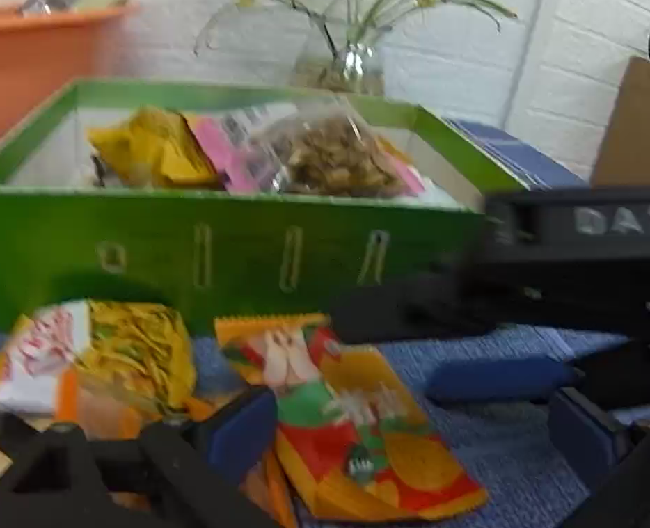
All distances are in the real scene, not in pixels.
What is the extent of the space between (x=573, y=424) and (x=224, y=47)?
0.61m

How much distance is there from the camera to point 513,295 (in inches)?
4.50

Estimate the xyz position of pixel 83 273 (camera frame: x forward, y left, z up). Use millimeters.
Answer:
(199, 101, -3)

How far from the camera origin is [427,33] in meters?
0.64

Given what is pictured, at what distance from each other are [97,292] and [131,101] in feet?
0.67

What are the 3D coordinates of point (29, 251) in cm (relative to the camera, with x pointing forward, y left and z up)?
(18.8, 12.2, 0.5)

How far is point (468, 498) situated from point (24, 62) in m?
0.40

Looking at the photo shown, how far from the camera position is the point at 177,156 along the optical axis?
0.23 meters

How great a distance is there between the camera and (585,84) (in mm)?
722

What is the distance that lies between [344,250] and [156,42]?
0.50 meters

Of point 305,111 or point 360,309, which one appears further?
point 305,111

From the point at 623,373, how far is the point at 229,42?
0.58 metres

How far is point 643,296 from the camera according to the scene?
0.10 metres

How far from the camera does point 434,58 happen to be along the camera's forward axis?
65.9 centimetres

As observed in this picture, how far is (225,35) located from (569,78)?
0.52m

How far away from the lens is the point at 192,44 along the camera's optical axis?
1.925 feet

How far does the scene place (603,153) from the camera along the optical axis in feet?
2.56

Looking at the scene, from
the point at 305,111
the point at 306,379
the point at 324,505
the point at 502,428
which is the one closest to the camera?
the point at 324,505

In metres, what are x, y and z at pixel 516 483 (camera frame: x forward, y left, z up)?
(0.173, -0.069, -0.083)

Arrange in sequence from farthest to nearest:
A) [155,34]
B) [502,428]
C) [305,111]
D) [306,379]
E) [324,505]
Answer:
[155,34] → [305,111] → [502,428] → [306,379] → [324,505]

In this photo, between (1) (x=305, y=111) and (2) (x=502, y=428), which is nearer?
(2) (x=502, y=428)

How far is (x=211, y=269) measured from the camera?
210 millimetres

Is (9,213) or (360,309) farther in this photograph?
(9,213)
